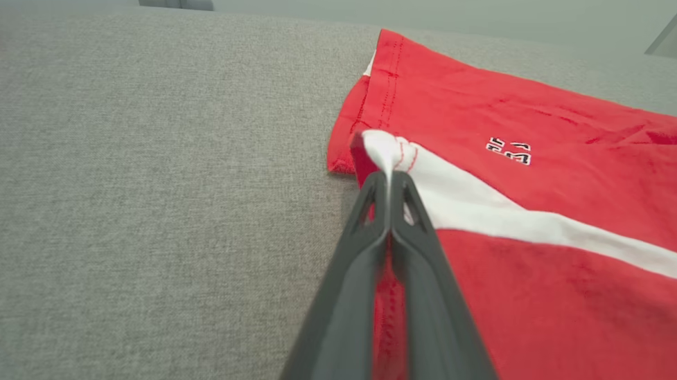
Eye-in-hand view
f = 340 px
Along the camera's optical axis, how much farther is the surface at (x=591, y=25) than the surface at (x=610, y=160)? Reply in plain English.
Roughly 40.6 centimeters.
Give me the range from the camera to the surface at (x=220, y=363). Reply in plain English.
About 12.8 centimeters from the camera.
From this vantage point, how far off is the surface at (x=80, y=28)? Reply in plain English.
Its depth is about 24.6 centimeters.
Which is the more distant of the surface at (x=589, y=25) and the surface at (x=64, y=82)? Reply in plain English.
The surface at (x=589, y=25) is more distant.
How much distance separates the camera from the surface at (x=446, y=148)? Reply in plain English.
The camera is 18.5 centimeters from the surface at (x=446, y=148).
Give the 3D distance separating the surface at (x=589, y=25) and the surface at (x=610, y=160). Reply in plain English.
Close to 61.2 centimeters.
